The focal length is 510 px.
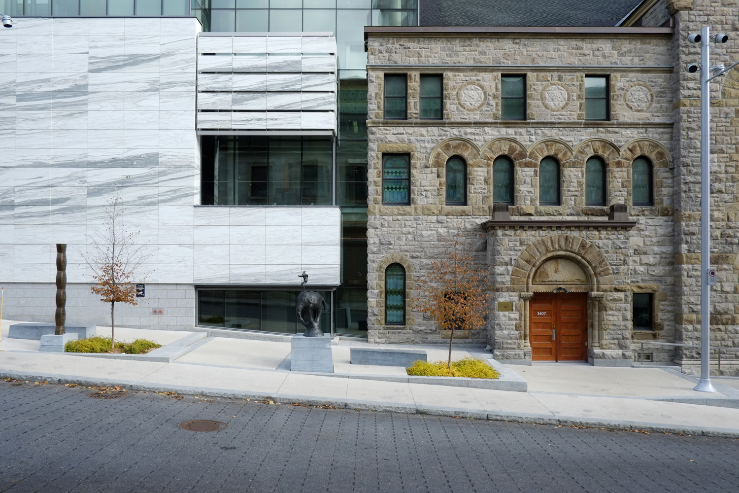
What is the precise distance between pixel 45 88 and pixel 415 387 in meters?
19.0

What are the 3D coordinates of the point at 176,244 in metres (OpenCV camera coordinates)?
(-7.77, -0.09, 20.53)

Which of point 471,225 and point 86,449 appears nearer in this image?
point 86,449

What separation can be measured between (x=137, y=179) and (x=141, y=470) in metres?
15.5

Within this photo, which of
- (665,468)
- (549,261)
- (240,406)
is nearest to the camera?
(665,468)

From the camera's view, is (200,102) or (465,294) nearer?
(465,294)

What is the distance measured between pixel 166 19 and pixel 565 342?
794 inches

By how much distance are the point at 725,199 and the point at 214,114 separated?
66.0 ft

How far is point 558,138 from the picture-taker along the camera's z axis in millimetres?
19875

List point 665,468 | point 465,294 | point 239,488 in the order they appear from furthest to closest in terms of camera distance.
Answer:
point 465,294
point 665,468
point 239,488

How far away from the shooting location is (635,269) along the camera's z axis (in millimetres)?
19656

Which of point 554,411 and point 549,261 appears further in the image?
point 549,261

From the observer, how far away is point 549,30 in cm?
1966

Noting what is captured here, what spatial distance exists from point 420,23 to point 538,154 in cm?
822

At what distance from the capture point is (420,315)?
19.8 meters

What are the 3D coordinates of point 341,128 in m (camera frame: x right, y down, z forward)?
(-1.22, -5.14, 22.30)

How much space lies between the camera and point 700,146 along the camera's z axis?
18922 mm

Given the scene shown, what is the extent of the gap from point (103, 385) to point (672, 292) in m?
19.5

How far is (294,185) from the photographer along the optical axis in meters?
21.7

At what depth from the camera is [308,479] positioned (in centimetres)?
758

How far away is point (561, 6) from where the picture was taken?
2391 centimetres

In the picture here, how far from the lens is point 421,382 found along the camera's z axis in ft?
45.3

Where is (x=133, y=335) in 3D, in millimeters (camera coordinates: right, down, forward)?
(-8781, 3324, 18938)
